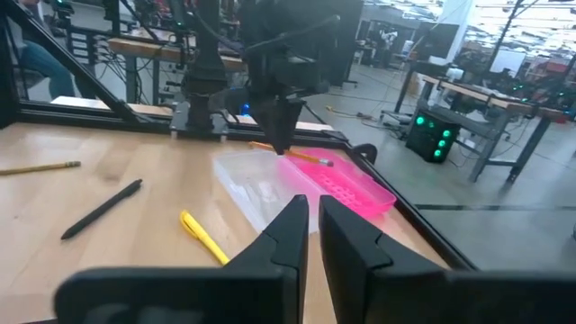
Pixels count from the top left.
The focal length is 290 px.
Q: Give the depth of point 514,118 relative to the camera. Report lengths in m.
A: 2.889 meters
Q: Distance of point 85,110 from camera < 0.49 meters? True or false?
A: False
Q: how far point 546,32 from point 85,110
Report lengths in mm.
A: 4283 millimeters
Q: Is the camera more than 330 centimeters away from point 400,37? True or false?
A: True
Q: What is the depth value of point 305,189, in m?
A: 0.511 meters
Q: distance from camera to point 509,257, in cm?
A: 199.3 centimeters
